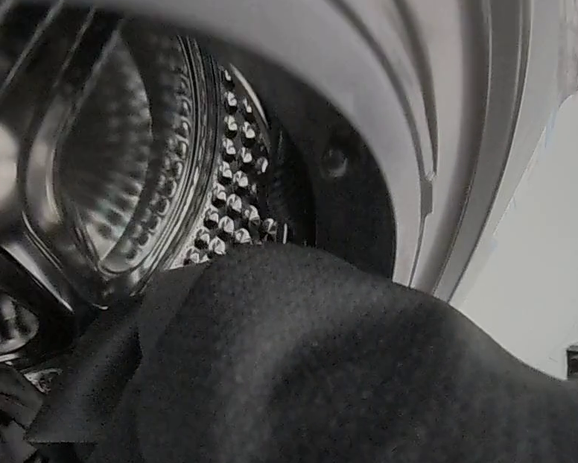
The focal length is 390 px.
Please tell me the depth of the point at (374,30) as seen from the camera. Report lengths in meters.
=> Depth: 0.077m.
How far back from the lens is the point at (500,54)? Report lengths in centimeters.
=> It's 13.3cm away.
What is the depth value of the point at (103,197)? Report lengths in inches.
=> 14.2in, roughly.
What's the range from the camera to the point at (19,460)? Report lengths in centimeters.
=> Depth: 20.1cm.
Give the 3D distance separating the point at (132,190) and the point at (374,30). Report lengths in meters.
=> Best guess: 0.365m.
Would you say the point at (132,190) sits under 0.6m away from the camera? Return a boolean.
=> True
